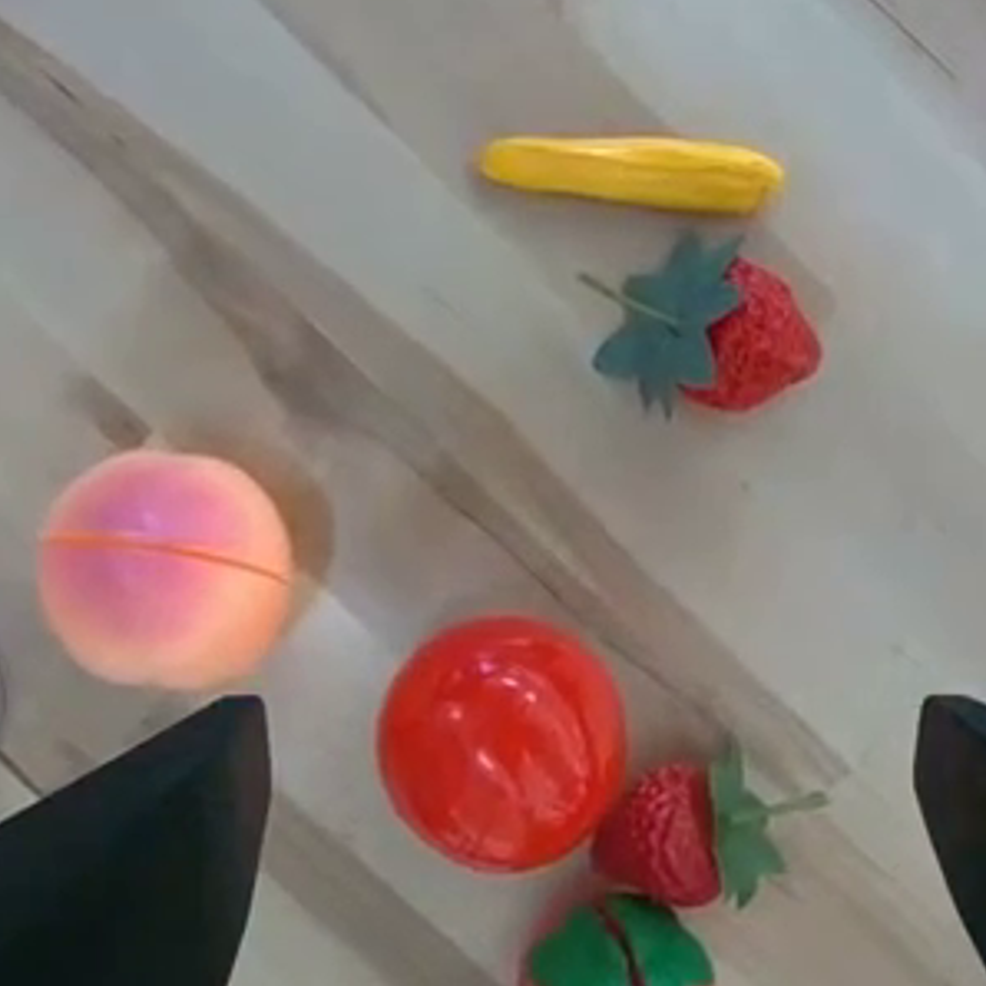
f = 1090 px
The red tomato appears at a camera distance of 22.4 cm.
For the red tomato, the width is 5.3 cm.
